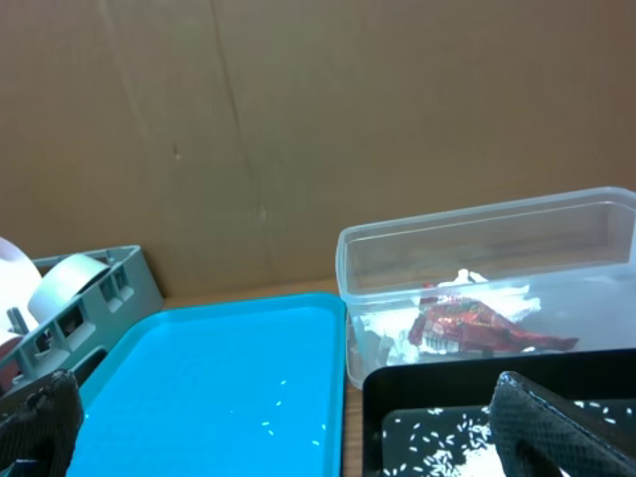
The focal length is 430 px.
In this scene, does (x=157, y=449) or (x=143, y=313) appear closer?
(x=157, y=449)

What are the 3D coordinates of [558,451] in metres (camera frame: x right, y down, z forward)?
(0.041, 0.036, 0.076)

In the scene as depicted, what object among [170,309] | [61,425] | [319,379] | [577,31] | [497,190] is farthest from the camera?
[170,309]

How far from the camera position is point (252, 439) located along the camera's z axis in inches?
14.85

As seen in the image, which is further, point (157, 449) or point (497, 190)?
point (497, 190)

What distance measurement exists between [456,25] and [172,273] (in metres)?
0.53

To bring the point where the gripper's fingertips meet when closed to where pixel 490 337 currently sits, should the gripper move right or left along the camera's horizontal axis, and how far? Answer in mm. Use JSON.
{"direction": "right", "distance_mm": 154}

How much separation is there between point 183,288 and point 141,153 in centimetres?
22.6

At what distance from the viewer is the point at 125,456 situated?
38.3cm

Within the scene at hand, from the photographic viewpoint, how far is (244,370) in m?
0.47

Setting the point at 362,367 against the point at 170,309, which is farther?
the point at 170,309

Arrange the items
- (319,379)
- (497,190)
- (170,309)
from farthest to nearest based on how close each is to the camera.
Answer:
(170,309) → (497,190) → (319,379)

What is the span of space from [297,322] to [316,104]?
28.5cm

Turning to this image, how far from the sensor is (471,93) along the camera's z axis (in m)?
0.55

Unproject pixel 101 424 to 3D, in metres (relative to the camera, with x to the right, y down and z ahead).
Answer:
(-0.224, 0.193, 0.427)

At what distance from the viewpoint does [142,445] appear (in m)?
0.39

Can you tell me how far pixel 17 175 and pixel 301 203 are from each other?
456 mm

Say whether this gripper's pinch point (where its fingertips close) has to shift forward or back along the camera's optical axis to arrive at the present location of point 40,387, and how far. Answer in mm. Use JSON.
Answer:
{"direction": "back", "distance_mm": 17}

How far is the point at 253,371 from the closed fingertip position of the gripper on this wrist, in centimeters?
39.6

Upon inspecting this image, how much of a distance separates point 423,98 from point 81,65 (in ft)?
1.51

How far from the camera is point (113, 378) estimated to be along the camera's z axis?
0.50m

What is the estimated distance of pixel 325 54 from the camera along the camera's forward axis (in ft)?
1.77

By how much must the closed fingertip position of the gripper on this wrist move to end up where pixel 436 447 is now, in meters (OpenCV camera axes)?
(0.100, 0.128, 0.248)

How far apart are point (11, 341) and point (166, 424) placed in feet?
0.58

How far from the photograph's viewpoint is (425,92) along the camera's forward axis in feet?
1.80

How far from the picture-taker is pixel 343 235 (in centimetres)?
51.4

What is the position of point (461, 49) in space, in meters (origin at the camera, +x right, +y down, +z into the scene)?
(0.171, -0.226, 0.527)
